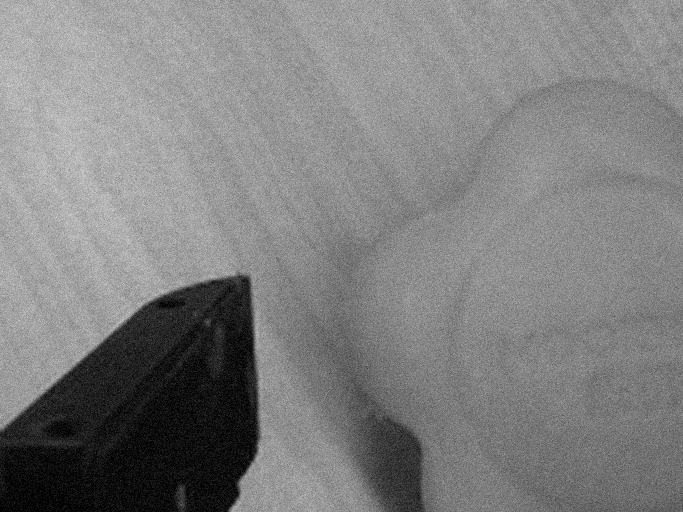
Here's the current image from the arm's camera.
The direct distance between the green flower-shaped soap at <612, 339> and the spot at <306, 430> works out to 6 centimetres.
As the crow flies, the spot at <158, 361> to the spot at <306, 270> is 5 centimetres.
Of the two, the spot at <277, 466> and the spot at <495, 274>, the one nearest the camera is the spot at <495, 274>.
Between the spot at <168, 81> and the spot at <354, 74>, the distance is 3 centimetres.
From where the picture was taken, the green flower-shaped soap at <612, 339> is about 9 centimetres away.
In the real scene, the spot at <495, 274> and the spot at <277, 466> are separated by 6 centimetres, point to point.
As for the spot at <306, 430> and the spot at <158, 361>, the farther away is the spot at <306, 430>.
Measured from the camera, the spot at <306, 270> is 13 centimetres away.
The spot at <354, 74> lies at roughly 13 centimetres from the camera.
